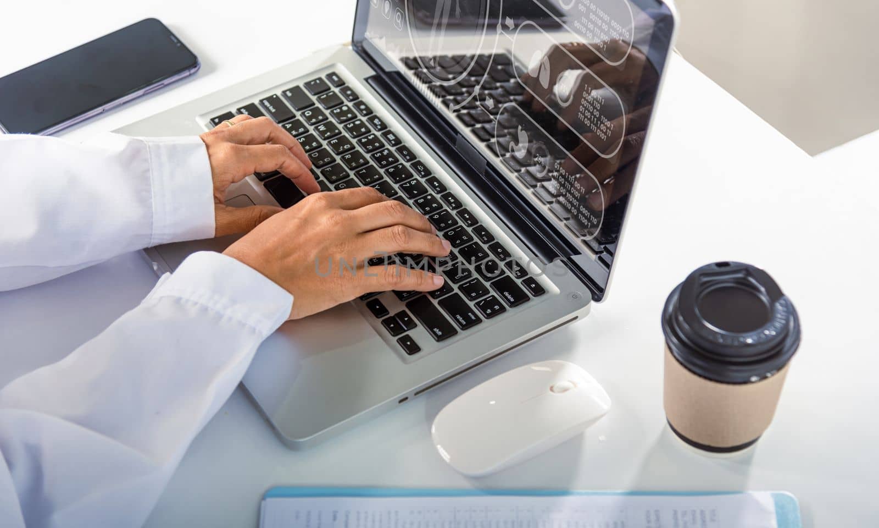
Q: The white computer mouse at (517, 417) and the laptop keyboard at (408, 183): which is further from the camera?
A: the laptop keyboard
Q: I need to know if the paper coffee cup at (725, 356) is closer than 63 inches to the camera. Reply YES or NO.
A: YES
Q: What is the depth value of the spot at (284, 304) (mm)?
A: 814 millimeters
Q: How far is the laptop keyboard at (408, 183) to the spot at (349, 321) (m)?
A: 0.14 meters
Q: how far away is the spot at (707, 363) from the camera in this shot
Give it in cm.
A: 72 centimeters
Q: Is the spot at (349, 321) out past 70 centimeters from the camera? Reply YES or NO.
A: YES
